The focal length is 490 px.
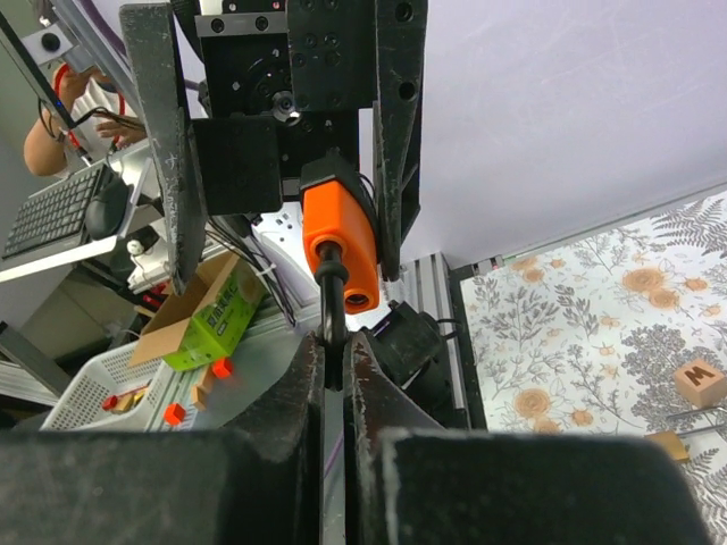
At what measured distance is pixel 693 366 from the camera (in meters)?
0.49

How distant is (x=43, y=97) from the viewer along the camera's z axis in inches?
21.93

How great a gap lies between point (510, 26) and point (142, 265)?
3.775 feet

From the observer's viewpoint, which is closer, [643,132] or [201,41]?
[201,41]

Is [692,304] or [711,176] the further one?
[711,176]

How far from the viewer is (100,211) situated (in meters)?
0.67

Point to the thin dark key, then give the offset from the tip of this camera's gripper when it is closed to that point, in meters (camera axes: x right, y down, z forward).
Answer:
(329, 298), offset (-0.001, -0.013, -0.007)

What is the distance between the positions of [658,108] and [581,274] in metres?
0.27

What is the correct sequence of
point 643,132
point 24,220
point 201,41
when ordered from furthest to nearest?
1. point 24,220
2. point 643,132
3. point 201,41

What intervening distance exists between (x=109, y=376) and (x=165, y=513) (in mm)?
1437

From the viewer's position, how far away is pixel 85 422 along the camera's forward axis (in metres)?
1.20

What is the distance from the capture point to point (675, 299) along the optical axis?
0.59 metres

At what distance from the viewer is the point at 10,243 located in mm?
868

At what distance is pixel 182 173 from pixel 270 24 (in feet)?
0.27

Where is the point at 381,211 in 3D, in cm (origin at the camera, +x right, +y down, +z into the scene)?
(0.7, -2.4, 19.3)

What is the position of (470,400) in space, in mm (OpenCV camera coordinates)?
(131, 157, 610)

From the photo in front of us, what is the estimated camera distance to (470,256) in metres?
0.88

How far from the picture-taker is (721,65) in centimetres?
67.9
